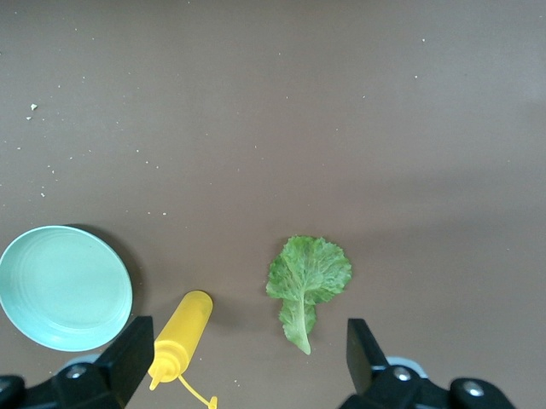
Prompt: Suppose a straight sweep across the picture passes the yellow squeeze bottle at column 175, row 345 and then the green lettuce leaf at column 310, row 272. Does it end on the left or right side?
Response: right

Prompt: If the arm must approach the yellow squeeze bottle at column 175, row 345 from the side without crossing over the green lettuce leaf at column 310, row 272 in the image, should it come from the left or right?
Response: left

